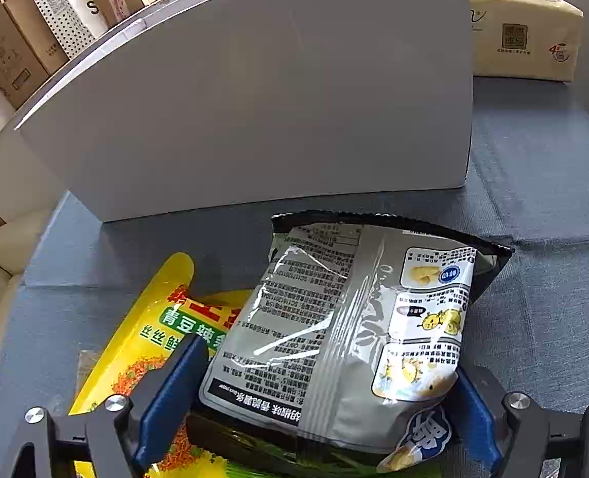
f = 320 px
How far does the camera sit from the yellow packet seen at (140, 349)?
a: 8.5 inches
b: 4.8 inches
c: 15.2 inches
b
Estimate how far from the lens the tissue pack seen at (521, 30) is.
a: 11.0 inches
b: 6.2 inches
b
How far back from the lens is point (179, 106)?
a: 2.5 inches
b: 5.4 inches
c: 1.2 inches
b
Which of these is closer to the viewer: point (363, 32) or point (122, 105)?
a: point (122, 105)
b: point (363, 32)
b
